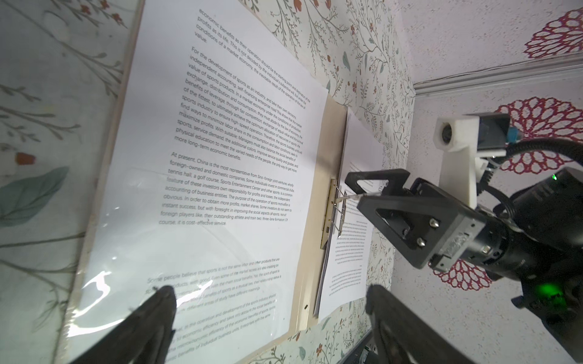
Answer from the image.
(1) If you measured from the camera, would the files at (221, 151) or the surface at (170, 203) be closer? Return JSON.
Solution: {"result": "surface at (170, 203)"}
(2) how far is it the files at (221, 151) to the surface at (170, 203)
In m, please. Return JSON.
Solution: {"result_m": 0.054}
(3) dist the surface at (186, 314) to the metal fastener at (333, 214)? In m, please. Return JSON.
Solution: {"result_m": 0.226}
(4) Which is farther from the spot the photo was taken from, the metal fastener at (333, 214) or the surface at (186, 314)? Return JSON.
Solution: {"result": "metal fastener at (333, 214)"}
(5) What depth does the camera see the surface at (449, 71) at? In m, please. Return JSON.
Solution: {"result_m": 0.673}
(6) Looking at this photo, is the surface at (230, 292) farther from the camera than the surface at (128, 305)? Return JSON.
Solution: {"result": true}
